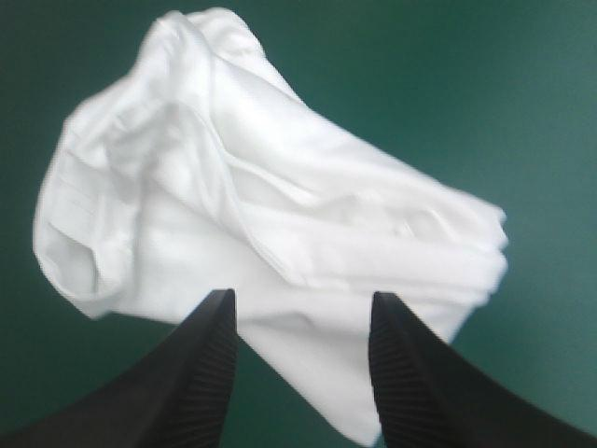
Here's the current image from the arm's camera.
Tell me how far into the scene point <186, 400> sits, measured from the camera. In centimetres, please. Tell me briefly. Point <186, 400> lies at roughly 7.5 cm from the camera.
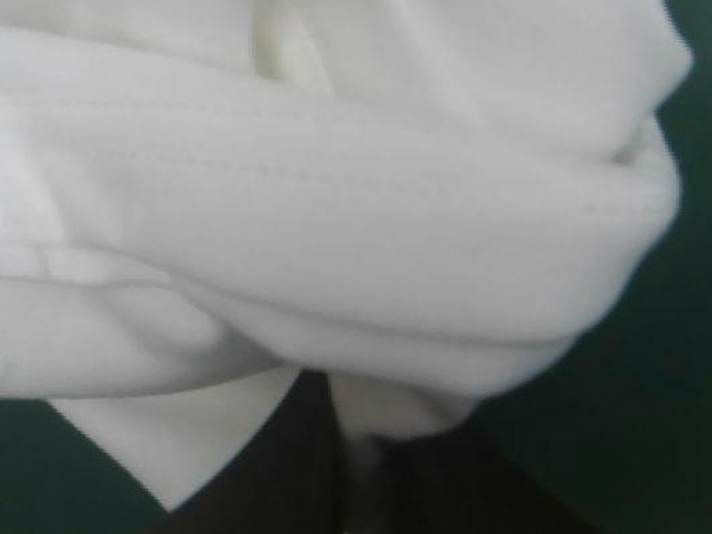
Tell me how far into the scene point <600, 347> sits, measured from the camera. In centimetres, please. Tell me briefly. Point <600, 347> lies at roughly 10.9 cm from the camera.
